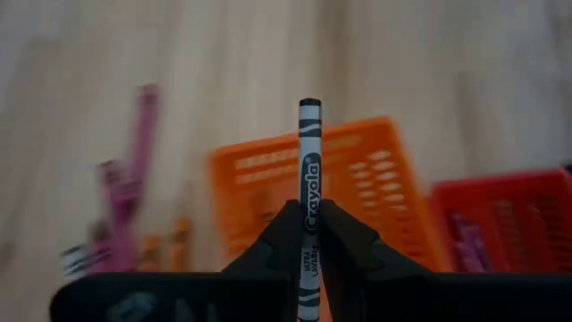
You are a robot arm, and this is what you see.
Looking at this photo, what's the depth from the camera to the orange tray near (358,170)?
0.205 metres

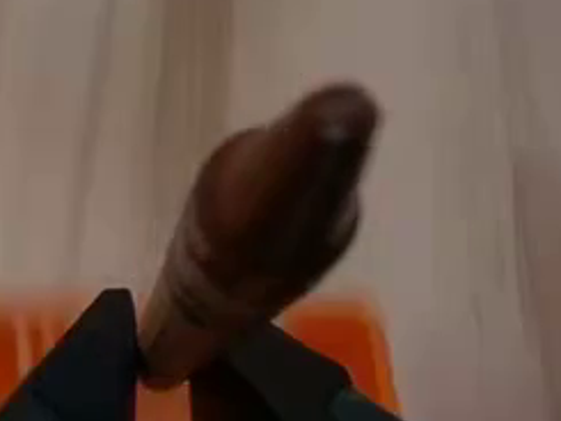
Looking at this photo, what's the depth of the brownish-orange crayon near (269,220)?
0.057 metres

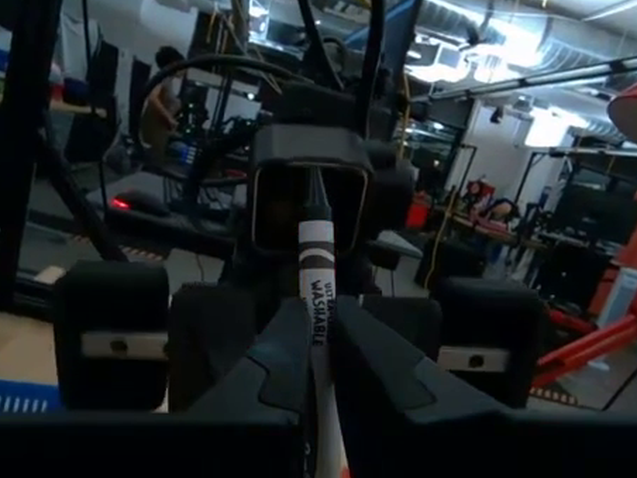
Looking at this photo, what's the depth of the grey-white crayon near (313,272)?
0.105 metres

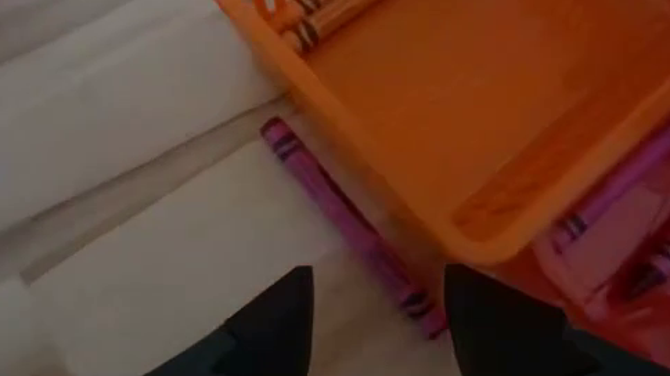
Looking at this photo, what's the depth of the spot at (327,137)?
0.145 metres

